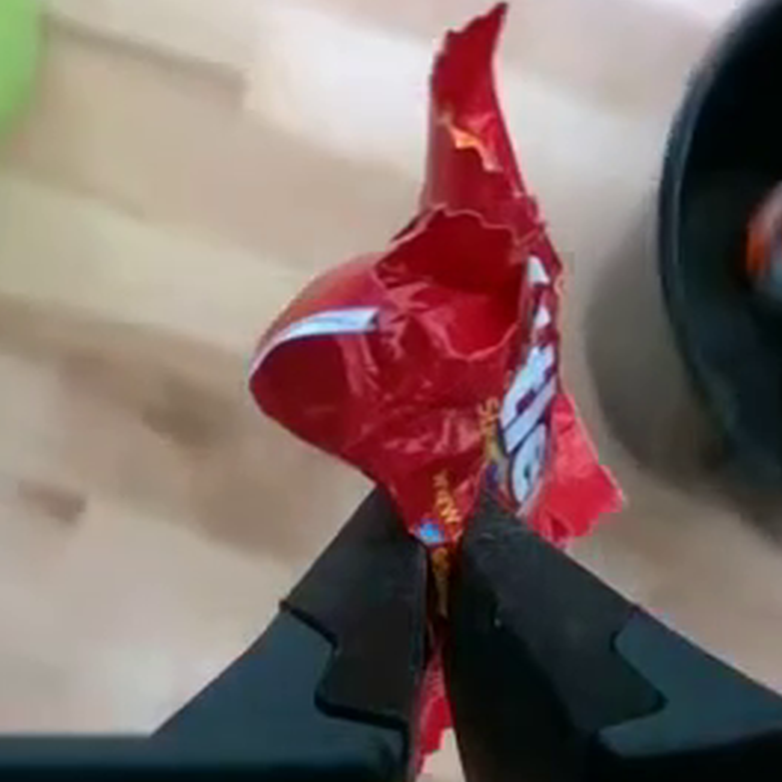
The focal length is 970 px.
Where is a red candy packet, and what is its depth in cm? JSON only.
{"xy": [404, 371], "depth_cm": 9.6}
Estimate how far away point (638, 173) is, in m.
0.318
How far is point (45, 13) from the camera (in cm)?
32.0
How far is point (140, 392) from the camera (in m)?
0.301
